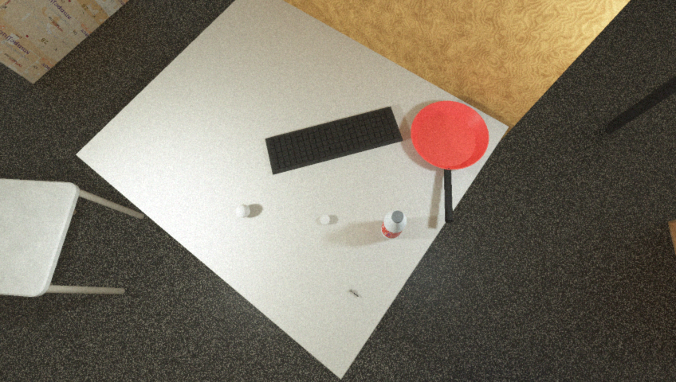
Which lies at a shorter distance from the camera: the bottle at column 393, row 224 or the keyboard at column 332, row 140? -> the bottle
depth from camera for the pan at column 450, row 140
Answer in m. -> 1.072 m
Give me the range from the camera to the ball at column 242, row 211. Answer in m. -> 0.994 m
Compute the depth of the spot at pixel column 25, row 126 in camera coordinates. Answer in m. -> 1.963 m
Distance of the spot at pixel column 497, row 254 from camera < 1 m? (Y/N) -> N
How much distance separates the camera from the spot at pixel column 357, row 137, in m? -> 1.079 m
